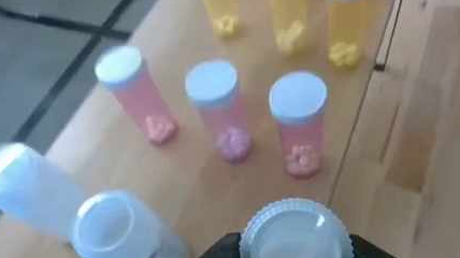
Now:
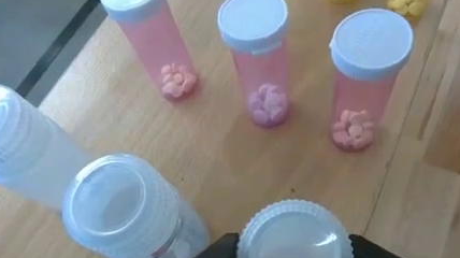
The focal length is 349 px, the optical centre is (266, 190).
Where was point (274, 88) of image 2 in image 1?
[238, 131]
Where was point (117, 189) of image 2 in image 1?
[111, 216]
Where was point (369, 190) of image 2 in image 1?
hidden
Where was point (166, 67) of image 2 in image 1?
[149, 118]
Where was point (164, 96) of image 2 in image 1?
[149, 141]
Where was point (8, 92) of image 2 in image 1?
[25, 149]
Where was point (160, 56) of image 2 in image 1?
[144, 111]
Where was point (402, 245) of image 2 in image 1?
out of view
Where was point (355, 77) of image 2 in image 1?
[288, 123]
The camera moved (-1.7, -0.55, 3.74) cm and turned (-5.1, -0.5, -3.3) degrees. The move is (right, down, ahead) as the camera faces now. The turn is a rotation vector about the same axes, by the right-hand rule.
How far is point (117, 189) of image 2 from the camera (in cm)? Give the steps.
Match in image 1: (111, 216)
Lens distortion: small
Without the rotation = (111, 216) rotated by (5.1, 0.5, 3.3) degrees = (115, 176)
Disparity in y = 176 - 189 = -13 px
Pixels from centre = 176 - 190 = -14 px
Depth = (focal length · move down - pixels from centre · move ahead) / disparity = (349 · (-0.55) - (-14) · 3.74) / (-13) = (-191.95 - (-52.36)) / (-13) = -139.59 / (-13) = 10.7 cm
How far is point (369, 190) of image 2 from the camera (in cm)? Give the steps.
Match in image 1: hidden, so can't triangulate
Estimated depth ≈ 16.0 cm
